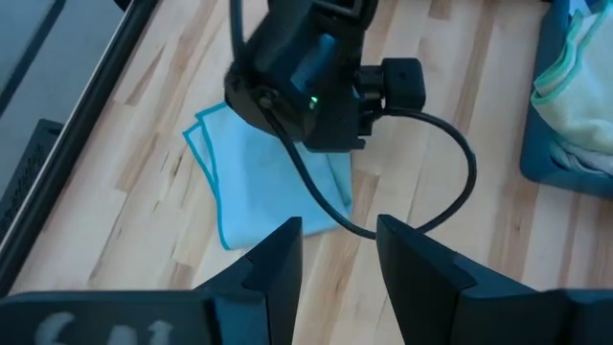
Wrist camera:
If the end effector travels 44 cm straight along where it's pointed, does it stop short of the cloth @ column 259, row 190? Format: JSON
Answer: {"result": false}
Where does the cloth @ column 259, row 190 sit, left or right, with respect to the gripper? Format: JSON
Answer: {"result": "left"}
